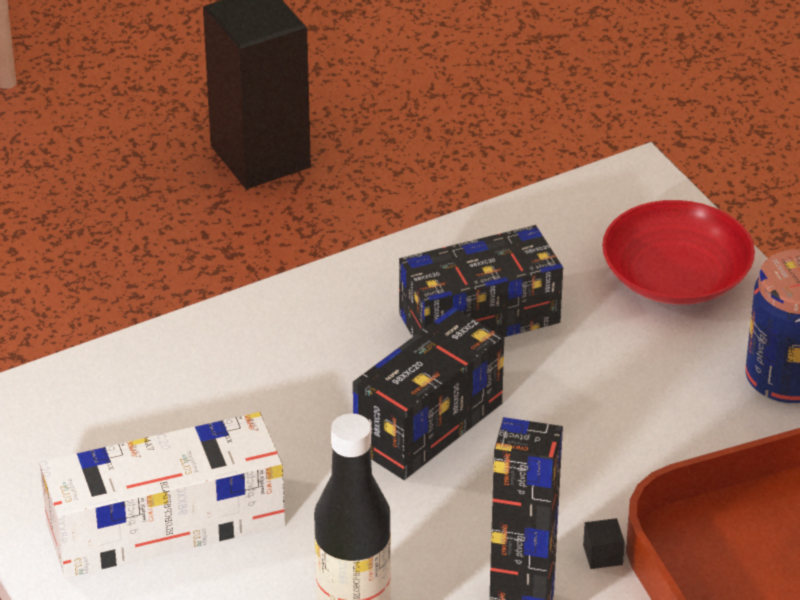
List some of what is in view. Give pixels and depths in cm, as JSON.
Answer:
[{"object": "bottle", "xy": [352, 521], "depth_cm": 218.2}]

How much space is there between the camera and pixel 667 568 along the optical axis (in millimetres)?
2350

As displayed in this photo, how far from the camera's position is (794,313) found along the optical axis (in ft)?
7.987

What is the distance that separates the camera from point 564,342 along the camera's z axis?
2565 millimetres

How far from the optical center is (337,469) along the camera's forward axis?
2.164m

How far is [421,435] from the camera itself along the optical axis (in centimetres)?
241.8

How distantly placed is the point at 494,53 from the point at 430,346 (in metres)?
1.876

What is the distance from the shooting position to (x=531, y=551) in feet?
7.383

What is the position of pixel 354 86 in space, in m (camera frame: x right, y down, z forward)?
(-0.068, -0.318, 4.204)

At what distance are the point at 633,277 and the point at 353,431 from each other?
554 millimetres

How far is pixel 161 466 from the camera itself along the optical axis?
233.8 centimetres

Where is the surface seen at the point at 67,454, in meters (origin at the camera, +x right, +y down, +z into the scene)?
(-0.289, 0.135, 2.456)

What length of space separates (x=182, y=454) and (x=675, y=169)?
65.7 cm

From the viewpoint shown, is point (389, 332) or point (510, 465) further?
point (389, 332)

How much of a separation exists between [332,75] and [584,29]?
401 mm

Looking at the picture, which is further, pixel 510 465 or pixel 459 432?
pixel 459 432

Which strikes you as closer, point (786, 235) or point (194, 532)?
point (194, 532)

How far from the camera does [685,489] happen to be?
2.403 metres
